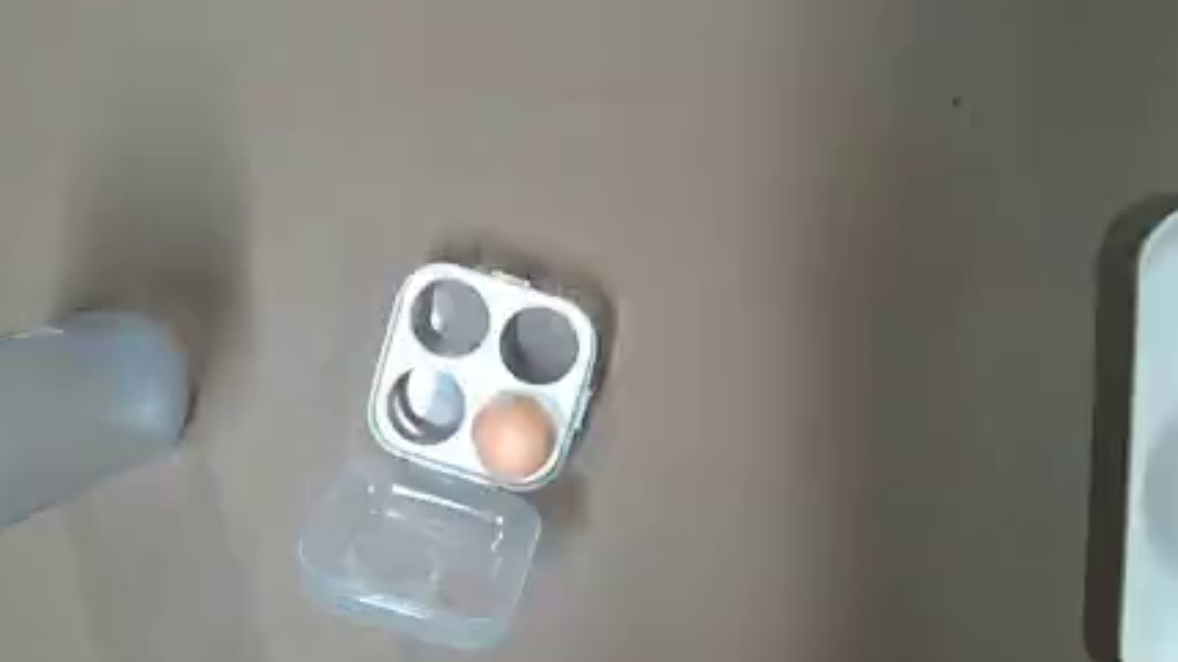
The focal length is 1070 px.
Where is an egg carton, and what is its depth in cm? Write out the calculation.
Location: (476, 336)
Edge pixels: (381, 347), (585, 403)
Size in the image = sqrt((585 - 381)^2 + (403 - 347)^2) = 212 px
True size: about 10.8 cm
Distance from the camera = focal length * true size / size in the image = 1070 * 10.8 / 212 = 54.5 cm
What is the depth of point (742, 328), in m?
0.560
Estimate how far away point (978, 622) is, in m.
0.582
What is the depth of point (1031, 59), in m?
0.527
